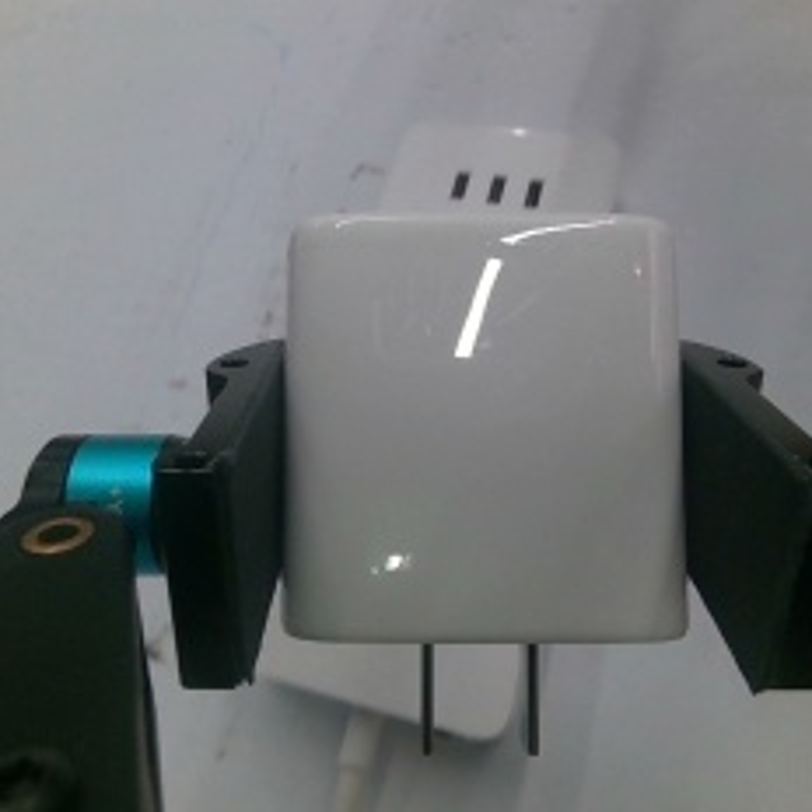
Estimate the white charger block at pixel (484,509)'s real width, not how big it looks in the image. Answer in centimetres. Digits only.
4.9
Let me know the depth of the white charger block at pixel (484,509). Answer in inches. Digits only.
3.7
